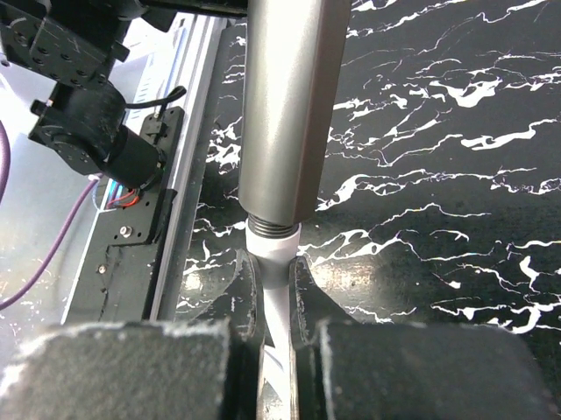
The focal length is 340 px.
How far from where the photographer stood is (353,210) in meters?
0.31

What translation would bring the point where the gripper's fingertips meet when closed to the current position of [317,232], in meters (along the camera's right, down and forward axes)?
(0.033, -0.002, 0.165)

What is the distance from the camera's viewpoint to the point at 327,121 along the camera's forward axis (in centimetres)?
11.0

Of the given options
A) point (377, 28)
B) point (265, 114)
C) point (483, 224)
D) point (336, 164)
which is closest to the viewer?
point (265, 114)

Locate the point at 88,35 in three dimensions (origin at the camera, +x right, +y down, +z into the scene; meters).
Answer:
(-0.129, -0.117, 0.223)

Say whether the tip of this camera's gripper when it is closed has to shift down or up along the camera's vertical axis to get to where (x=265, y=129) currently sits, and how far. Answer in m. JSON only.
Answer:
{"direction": "up", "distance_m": 0.046}

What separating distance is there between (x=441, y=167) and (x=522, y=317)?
5.04 inches

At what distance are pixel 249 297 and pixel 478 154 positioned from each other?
0.860ft

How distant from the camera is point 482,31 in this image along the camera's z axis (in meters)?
0.32

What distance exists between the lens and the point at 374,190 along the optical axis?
0.31m

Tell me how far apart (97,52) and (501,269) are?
319 mm

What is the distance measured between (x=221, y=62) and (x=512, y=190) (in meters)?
0.40

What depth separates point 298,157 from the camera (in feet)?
0.36

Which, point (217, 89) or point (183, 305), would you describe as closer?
point (183, 305)

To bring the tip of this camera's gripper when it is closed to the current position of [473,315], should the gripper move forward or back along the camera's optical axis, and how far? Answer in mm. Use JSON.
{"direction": "forward", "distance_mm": 88}

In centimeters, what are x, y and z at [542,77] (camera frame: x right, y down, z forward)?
(21.5, -11.4, 28.3)

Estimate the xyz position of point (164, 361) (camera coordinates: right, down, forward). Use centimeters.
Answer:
(-1.3, 1.6, 3.7)

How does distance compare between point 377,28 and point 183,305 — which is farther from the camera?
point 377,28

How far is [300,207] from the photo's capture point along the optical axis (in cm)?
12.3

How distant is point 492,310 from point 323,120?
0.672ft

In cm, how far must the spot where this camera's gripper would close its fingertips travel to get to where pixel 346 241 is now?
16.0

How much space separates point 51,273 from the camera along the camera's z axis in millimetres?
458

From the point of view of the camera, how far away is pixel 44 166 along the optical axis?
1.928ft

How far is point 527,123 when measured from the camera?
10.75 inches

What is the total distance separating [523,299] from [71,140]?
407 mm

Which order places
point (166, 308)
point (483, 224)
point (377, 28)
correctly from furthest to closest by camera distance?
point (377, 28), point (166, 308), point (483, 224)

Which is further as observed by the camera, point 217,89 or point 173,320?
point 217,89
